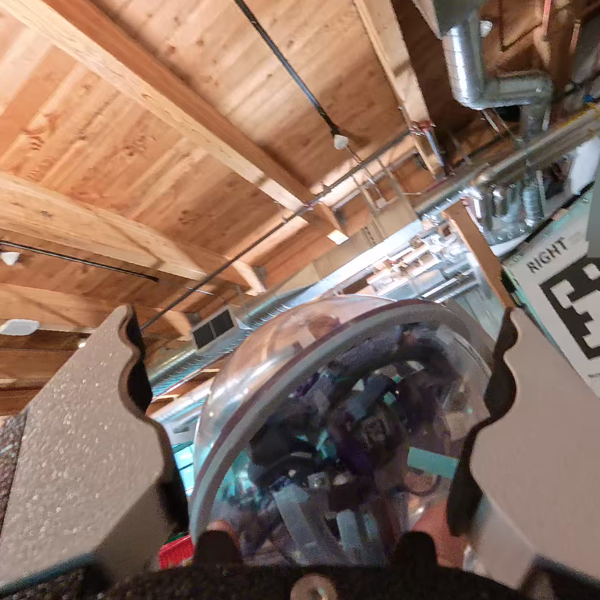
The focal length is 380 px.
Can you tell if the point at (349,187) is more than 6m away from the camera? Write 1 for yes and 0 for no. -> 0
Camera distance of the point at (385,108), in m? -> 3.54
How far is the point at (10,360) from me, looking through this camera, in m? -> 4.58
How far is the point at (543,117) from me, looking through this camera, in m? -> 3.13
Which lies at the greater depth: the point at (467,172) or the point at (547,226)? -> point at (467,172)
